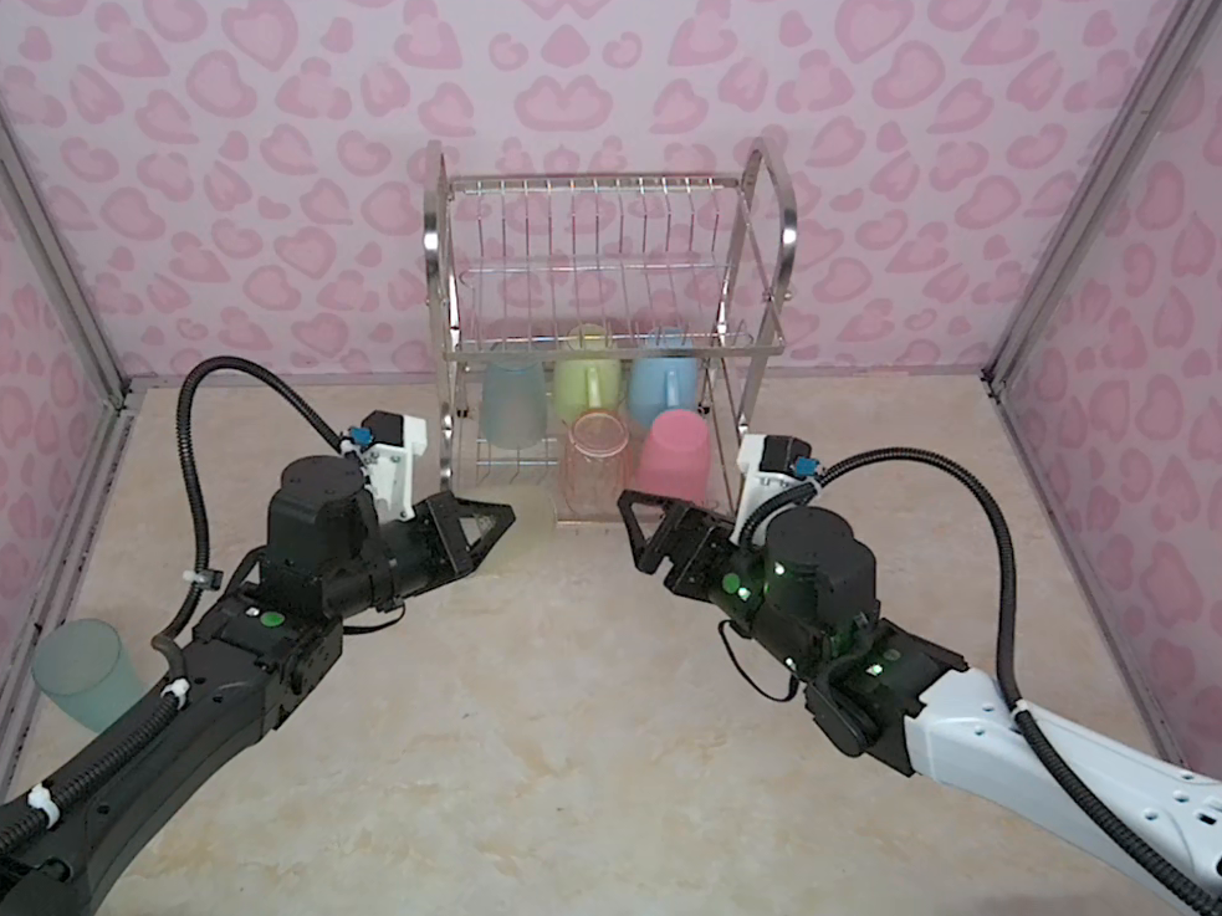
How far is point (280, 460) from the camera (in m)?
1.152
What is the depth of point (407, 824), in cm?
86.8
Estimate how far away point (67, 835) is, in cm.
44.7
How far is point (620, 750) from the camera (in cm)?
91.1
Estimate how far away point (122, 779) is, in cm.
48.2
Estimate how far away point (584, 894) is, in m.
0.826
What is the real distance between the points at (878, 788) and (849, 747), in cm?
32.3
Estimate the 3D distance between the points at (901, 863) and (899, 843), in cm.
1.7
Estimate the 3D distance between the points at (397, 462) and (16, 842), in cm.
38.0
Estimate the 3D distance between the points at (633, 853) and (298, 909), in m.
0.302
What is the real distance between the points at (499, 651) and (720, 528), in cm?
35.6
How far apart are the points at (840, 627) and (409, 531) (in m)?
0.316
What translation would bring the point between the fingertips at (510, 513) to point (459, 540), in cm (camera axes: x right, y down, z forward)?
-3.9, 1.5, -8.1
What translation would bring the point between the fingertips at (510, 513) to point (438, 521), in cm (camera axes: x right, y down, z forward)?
-5.4, 0.0, -9.6
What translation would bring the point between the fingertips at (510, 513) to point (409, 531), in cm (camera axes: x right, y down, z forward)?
-7.7, 0.8, -8.0
